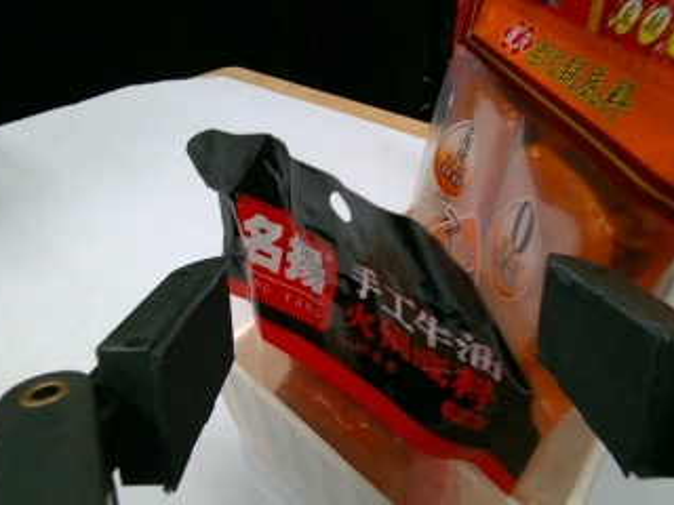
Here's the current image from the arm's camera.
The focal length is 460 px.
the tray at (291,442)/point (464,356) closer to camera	point (464,356)
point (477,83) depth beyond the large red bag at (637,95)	85 mm
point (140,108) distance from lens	567 mm
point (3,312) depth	300 mm
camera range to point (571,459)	128 mm
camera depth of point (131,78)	1323 mm
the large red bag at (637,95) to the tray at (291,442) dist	142 mm
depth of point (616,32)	125 mm
